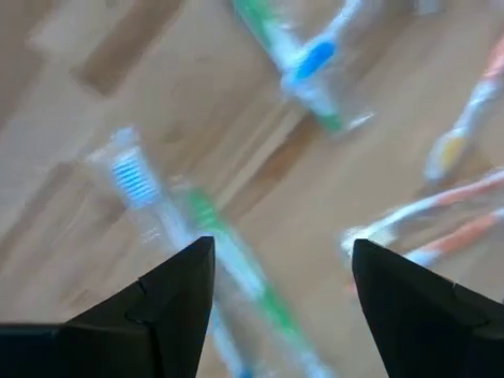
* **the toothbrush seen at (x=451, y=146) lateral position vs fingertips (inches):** 4.6 right
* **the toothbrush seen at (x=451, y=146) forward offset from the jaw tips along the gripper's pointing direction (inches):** 4.8
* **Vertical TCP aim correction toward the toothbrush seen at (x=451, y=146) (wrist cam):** up
